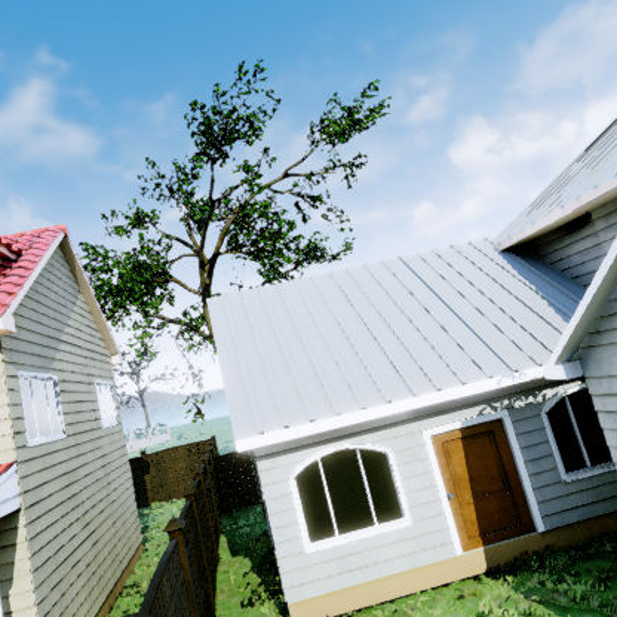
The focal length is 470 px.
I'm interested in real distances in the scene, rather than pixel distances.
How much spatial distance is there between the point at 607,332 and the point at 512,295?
4.33 meters

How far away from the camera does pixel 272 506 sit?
8.50 m

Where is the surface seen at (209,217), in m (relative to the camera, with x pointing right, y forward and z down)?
(-4.76, 22.08, -4.31)

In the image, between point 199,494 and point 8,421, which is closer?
point 8,421

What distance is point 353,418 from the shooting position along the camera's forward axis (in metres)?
8.54

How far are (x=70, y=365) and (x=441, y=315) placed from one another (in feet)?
29.3

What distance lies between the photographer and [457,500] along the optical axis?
359 inches

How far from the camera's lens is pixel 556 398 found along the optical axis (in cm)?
974

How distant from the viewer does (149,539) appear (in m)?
16.1

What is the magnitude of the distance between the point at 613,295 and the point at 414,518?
4.99 metres

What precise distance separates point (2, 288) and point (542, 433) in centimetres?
1052

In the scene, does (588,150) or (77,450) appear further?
(588,150)

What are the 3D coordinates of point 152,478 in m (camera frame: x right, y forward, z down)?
(-7.59, 22.20, 8.16)

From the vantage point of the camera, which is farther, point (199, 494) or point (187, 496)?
point (199, 494)

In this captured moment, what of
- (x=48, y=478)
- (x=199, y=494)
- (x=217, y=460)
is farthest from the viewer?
(x=217, y=460)

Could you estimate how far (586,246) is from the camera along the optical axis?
11.0 m

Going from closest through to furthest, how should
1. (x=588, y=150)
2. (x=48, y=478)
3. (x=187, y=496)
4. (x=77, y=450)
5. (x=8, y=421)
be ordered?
1. (x=8, y=421)
2. (x=48, y=478)
3. (x=187, y=496)
4. (x=77, y=450)
5. (x=588, y=150)

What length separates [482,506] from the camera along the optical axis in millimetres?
9191

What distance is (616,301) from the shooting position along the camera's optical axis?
6.71 meters

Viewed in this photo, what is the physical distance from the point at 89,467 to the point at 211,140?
44.9ft

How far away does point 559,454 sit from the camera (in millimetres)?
9600

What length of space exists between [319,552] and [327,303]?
530 centimetres

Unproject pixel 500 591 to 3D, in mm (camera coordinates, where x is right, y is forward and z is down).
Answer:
(3142, 8310, 4707)
